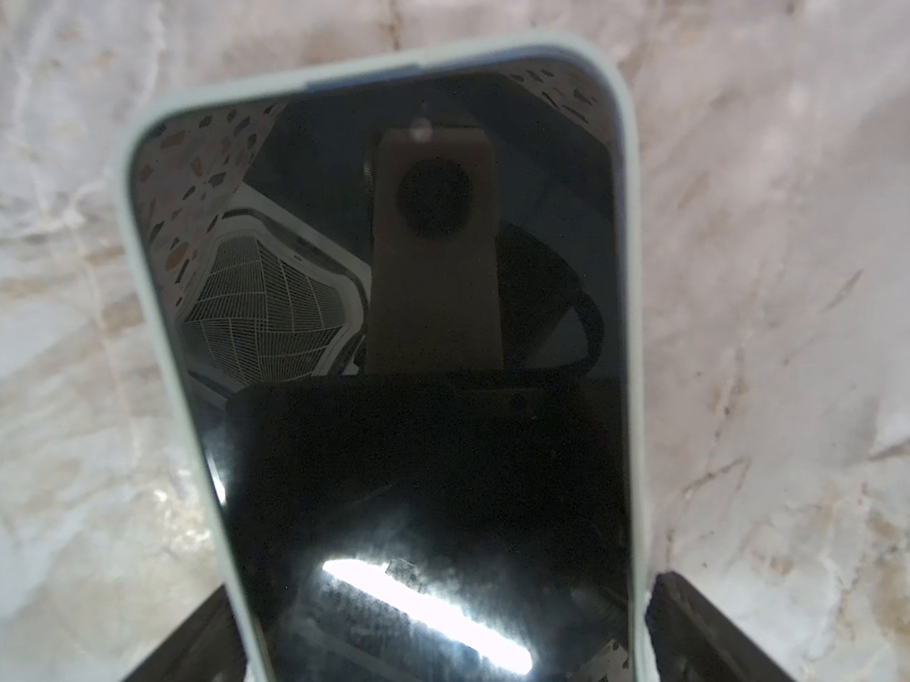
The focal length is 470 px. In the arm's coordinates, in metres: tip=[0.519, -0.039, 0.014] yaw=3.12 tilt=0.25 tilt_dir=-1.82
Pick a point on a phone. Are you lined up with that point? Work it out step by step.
Phone: at (380, 220)
Spot straight below the gripper: (444, 614)
Offset right in the image ≈ -0.011 m
Offset up in the image ≈ 0.072 m
Image right, in the arm's axes = (cos(yaw), sin(yaw)) = (cos(3.12), sin(3.12)) = (-1.000, 0.022)
Image up, in the arm's axes = (-sin(yaw), cos(yaw)) = (-0.022, -1.000)
Move = offset right × image right + offset up × image up = -0.011 × (-1.000, 0.022) + 0.072 × (-0.022, -1.000) = (0.009, -0.072) m
Goal = tip + move = (0.519, -0.039) + (0.009, -0.072) = (0.528, -0.111) m
Distance to move = √(0.009² + (-0.072)²) = 0.073 m
Lined up (within 0.02 m)? 0.073 ≥ 0.02, so no
